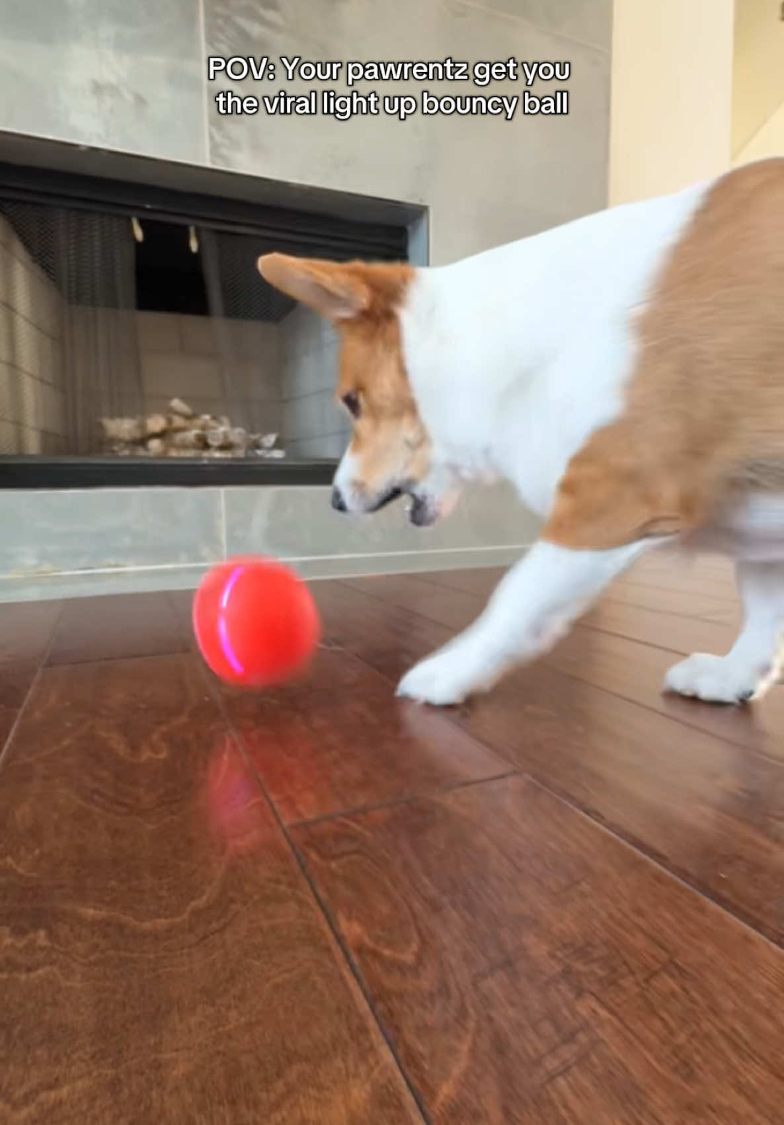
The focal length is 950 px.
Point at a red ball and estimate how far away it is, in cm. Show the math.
Location: (254, 622)
Edge pixels: (219, 565), (289, 677)
Apparent span = √((289 − 219)² + (677 − 565)²) = 132 px
Actual span ≈ 7.0 cm
Distance = focal length × actual span / apparent span = 950 × 7.0 / 132 = 50.4 cm
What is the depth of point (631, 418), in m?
0.411
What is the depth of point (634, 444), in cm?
40.9
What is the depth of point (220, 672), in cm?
51.2
